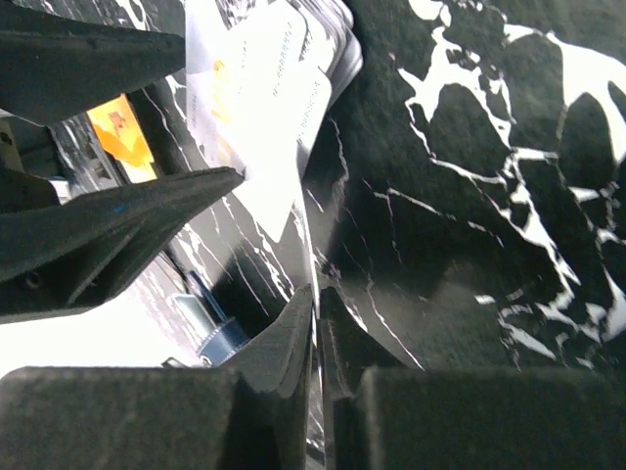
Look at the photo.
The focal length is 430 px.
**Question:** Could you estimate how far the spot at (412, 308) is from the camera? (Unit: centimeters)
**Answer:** 15.4

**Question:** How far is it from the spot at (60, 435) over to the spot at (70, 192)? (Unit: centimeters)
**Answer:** 72.5

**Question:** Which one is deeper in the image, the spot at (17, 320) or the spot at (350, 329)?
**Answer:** spot at (17, 320)

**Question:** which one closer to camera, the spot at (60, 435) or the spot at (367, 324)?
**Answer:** spot at (60, 435)

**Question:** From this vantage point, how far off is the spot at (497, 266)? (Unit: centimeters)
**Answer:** 11.6

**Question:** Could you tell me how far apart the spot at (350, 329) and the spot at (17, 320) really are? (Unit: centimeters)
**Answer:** 11.5

